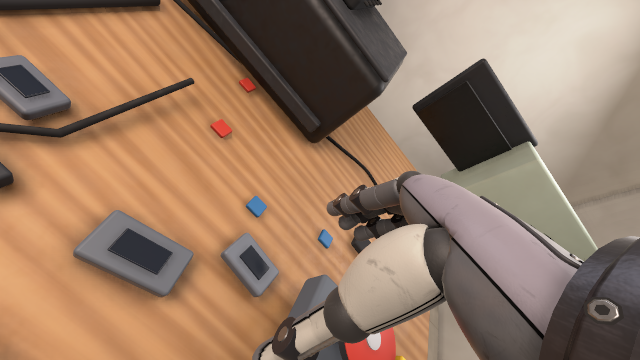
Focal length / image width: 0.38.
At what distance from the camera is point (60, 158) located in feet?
1.496

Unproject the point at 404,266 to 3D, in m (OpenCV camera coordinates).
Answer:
(0.024, 0.025, 0.073)

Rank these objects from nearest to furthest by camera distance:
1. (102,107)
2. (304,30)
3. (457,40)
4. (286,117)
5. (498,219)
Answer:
(498,219) → (102,107) → (304,30) → (286,117) → (457,40)

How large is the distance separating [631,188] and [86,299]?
342.8 cm

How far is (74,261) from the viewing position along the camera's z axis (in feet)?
1.355

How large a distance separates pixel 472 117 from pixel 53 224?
1804 millimetres

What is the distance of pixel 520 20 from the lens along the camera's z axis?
1.830 meters

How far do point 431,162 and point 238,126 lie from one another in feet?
7.711

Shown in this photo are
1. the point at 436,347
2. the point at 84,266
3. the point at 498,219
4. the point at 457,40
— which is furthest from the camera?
the point at 436,347

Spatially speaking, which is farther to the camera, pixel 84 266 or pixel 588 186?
pixel 588 186

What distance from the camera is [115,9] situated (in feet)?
2.155

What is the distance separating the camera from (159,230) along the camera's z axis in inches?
20.18

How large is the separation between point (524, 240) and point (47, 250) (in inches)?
23.20

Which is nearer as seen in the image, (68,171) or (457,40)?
(68,171)

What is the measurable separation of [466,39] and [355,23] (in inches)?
69.32

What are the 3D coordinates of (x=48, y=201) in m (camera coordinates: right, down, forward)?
(-0.449, 0.036, 0.422)

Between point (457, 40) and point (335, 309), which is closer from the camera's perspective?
point (335, 309)

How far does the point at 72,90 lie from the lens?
0.514 m

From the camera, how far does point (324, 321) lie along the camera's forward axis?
3.60 inches

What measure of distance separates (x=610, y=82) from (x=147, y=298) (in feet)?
9.522

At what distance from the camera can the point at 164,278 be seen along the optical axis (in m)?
0.456

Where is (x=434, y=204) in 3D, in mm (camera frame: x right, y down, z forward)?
(38, 8, 86)

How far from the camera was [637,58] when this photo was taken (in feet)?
5.634
